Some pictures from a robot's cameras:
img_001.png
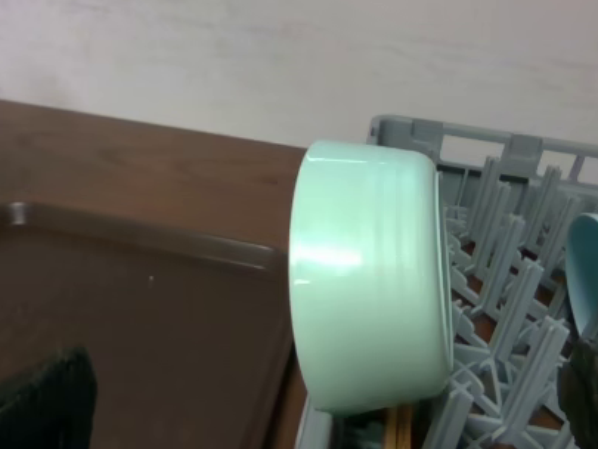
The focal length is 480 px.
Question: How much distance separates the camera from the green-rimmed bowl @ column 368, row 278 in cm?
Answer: The z-distance from the camera to the green-rimmed bowl @ column 368, row 278 is 14.7 cm.

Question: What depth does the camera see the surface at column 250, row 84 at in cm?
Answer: The image puts the surface at column 250, row 84 at a depth of 58.8 cm.

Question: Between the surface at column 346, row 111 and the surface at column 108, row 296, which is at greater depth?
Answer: Of the surface at column 346, row 111 and the surface at column 108, row 296, the one sitting further away is the surface at column 346, row 111.

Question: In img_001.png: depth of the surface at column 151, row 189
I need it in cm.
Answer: Measured from the camera, the surface at column 151, row 189 is 49.6 cm away.

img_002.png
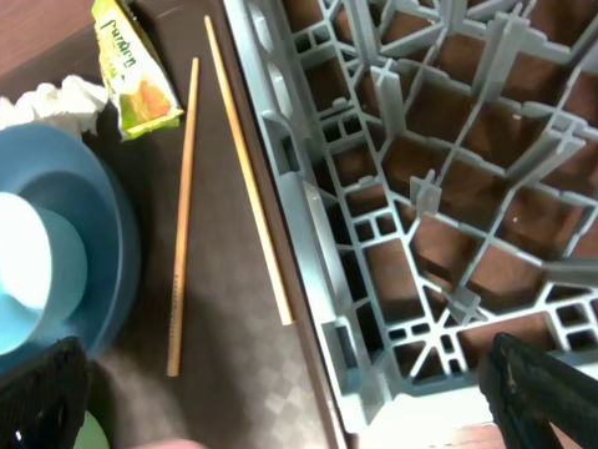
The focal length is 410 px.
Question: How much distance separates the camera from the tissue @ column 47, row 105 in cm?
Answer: The distance between the lens and the tissue @ column 47, row 105 is 33.0 cm.

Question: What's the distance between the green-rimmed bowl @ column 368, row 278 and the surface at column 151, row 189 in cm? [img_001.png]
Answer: Going straight from the green-rimmed bowl @ column 368, row 278 to the surface at column 151, row 189 covers 39.3 cm.

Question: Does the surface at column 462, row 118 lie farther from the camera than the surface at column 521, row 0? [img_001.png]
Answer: Yes.

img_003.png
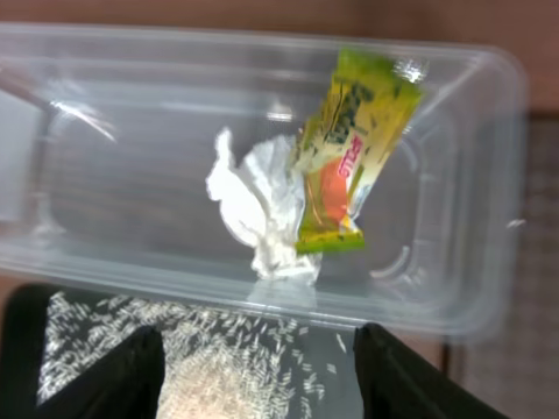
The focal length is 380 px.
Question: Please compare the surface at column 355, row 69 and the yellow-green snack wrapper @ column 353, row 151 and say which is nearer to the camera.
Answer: Depth-wise, of the surface at column 355, row 69 and the yellow-green snack wrapper @ column 353, row 151, the nearer is the surface at column 355, row 69.

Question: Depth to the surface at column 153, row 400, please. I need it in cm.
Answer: The surface at column 153, row 400 has a depth from the camera of 8.8 cm.

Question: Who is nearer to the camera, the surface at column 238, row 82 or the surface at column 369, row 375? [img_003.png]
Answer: Between the surface at column 238, row 82 and the surface at column 369, row 375, the lens is nearest to the surface at column 369, row 375.

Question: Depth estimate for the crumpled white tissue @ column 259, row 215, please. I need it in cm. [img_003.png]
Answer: Along the camera's viewing axis, the crumpled white tissue @ column 259, row 215 is 23.4 cm out.

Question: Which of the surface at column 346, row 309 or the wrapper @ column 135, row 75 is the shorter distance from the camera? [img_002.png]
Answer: For the surface at column 346, row 309 versus the wrapper @ column 135, row 75, closer to the camera is the surface at column 346, row 309.

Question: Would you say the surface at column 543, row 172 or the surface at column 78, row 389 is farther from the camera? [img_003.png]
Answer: Of the surface at column 543, row 172 and the surface at column 78, row 389, the one farther from the camera is the surface at column 543, row 172.

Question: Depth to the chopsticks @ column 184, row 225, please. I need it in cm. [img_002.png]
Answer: In camera coordinates, the chopsticks @ column 184, row 225 have a depth of 29.4 cm.

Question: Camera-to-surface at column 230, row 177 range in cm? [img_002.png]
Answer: The distance between the lens and the surface at column 230, row 177 is 28.9 cm.

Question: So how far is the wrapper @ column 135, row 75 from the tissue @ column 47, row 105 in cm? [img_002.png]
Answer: A string stretched from the wrapper @ column 135, row 75 to the tissue @ column 47, row 105 would measure 9.4 cm.

